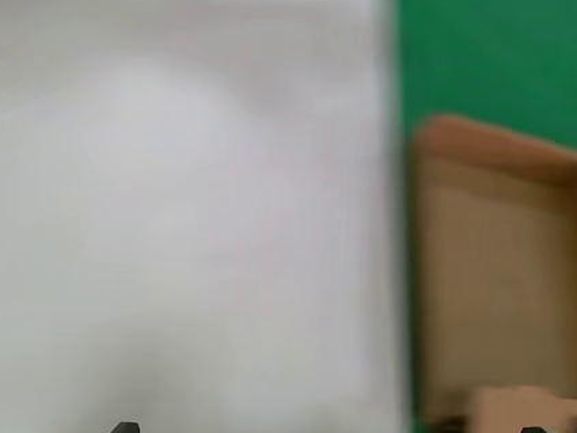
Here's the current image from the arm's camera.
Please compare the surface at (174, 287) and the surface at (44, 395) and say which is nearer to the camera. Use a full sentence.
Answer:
Of the surface at (44, 395) and the surface at (174, 287), the one nearer the lens is the surface at (44, 395).
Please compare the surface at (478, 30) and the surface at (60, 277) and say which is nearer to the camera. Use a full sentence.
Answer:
Of the surface at (60, 277) and the surface at (478, 30), the one nearer the lens is the surface at (60, 277).
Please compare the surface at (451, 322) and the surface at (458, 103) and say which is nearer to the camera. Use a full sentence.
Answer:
Of the surface at (458, 103) and the surface at (451, 322), the one nearer the lens is the surface at (451, 322).
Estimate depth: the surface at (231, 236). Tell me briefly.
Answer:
The surface at (231, 236) is at a depth of 37.2 cm.
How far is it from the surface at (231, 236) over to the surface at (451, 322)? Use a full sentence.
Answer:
As the crow flies, the surface at (231, 236) to the surface at (451, 322) is 18.8 cm.
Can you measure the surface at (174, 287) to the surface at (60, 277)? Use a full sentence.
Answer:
From the surface at (174, 287) to the surface at (60, 277) it is 6.8 cm.
